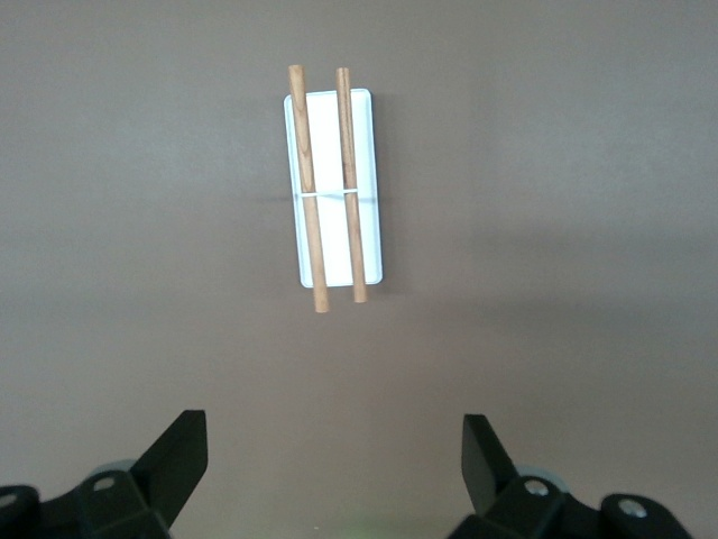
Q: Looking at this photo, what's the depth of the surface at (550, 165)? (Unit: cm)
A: 54.1
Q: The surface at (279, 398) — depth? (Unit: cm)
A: 60.9
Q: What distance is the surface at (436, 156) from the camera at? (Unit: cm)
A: 54.3
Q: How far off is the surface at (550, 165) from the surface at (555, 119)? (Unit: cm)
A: 5.5
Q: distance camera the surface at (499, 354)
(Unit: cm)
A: 58.8
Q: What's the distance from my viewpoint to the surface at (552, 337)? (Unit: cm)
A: 58.1
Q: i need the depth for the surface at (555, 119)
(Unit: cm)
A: 53.1
